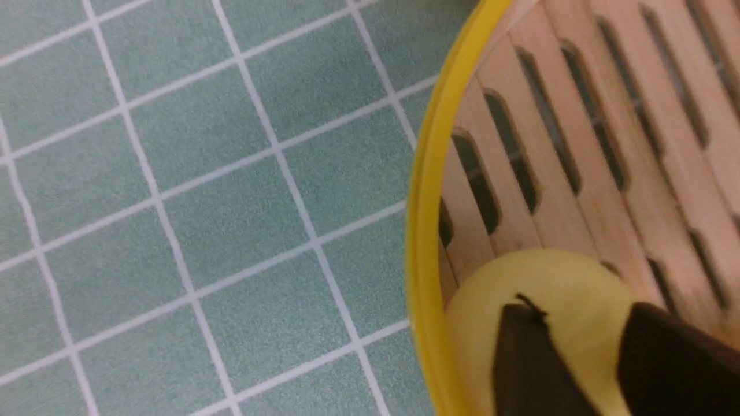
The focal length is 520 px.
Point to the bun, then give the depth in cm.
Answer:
(549, 277), 13.1 cm

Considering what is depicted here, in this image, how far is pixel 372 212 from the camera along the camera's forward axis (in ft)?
0.636

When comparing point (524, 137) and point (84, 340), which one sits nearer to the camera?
point (524, 137)

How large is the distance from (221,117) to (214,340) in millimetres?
85

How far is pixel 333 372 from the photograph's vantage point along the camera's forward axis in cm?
18.6

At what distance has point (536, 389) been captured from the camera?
8.6 cm

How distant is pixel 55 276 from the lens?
7.77 inches

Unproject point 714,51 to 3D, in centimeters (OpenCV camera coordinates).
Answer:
(11.2, -5.4, 17.1)

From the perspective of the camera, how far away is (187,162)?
0.201 metres

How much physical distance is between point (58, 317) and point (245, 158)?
0.298 ft

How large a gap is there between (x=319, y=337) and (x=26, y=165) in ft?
0.437

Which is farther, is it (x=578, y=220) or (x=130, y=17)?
(x=130, y=17)

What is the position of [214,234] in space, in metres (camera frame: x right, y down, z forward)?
(-0.059, 0.007, 0.196)

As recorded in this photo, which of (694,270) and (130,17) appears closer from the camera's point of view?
(694,270)

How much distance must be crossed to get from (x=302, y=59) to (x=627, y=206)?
0.129m

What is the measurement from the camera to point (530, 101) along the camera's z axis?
16.6cm

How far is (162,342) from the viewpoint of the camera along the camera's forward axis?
19.1 cm

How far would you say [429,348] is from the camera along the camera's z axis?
123 millimetres
